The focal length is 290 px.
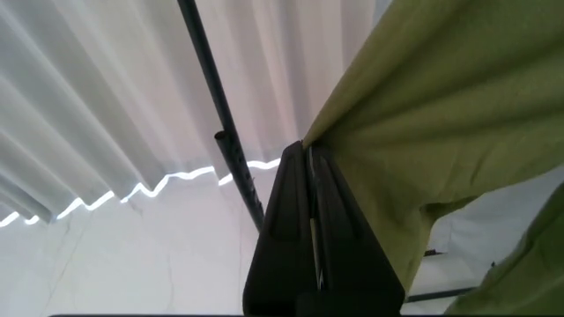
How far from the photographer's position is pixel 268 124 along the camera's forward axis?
4.152 feet

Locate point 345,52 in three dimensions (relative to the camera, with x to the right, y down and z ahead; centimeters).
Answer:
(24.9, -41.2, 106.9)

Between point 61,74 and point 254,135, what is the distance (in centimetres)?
74.7

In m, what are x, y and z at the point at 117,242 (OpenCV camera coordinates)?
(-0.723, 0.363, 1.256)

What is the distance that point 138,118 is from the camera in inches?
45.98

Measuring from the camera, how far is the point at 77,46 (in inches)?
37.18

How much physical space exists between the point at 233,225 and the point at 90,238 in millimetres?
689

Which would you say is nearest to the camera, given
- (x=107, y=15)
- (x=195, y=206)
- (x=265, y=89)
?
(x=107, y=15)

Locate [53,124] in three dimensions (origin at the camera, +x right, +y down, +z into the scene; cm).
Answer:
(-89.4, -14.5, 110.7)

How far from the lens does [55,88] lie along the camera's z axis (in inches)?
40.25

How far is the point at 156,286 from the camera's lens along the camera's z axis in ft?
3.556

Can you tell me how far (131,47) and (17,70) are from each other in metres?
0.397

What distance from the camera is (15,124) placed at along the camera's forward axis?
109.1cm

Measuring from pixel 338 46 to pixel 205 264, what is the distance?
982 mm

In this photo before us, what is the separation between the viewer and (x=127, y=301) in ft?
3.486

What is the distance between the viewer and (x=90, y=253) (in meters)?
1.244

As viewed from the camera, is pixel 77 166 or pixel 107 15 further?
pixel 77 166

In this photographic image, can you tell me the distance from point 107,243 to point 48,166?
43.1 cm

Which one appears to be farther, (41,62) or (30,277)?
(30,277)

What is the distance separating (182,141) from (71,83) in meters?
0.453

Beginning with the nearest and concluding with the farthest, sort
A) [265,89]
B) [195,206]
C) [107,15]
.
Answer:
1. [107,15]
2. [265,89]
3. [195,206]

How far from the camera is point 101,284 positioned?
1.128 m
